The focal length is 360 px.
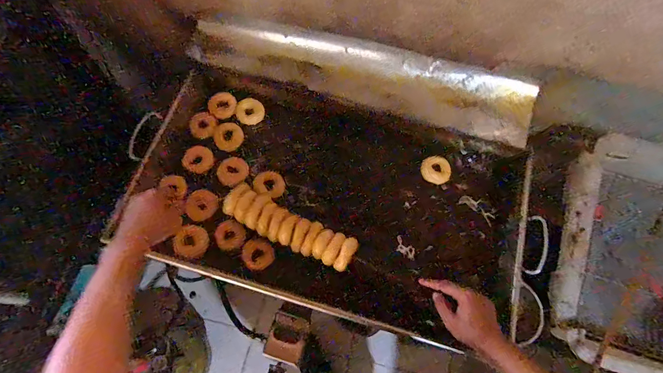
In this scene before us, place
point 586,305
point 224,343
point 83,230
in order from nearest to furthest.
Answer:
point 586,305 → point 83,230 → point 224,343

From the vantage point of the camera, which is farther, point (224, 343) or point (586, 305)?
point (224, 343)

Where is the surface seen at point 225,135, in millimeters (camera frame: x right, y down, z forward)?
(-278, -133, 937)

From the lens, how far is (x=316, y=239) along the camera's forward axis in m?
0.75

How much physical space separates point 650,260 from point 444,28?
2.216ft

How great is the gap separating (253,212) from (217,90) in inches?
14.12

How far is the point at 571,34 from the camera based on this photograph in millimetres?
735

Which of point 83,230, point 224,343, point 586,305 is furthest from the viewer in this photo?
point 224,343

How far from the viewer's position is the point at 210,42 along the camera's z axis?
882mm

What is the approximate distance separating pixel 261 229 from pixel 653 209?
2.929 ft

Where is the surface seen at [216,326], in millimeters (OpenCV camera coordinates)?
(-512, 622, 1587)

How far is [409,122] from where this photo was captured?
3.002 feet

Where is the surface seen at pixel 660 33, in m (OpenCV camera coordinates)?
(0.568, -0.265, 0.616)

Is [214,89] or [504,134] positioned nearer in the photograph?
[504,134]

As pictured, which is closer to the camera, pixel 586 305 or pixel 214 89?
pixel 586 305

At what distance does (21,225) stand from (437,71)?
3.177ft

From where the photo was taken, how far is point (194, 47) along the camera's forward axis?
2.905 ft

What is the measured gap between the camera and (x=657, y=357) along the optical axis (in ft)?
2.35

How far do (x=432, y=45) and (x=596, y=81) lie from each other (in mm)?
356

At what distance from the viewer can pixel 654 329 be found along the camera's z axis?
72.8 centimetres

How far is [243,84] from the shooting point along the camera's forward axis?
0.93 metres

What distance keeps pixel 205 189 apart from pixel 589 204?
0.87 m

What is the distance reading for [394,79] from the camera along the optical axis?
34.72 inches
